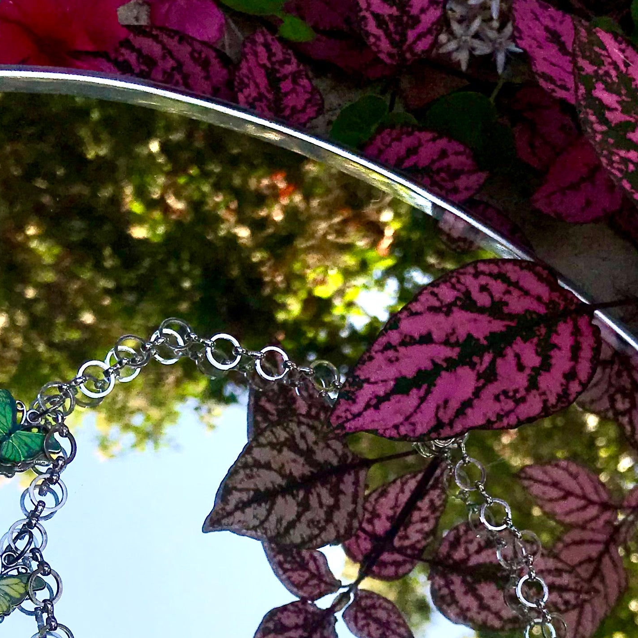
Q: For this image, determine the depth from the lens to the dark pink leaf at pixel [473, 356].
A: 20.8 cm
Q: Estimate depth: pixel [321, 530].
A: 21.5 cm
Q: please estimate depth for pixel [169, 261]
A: 21.8 cm
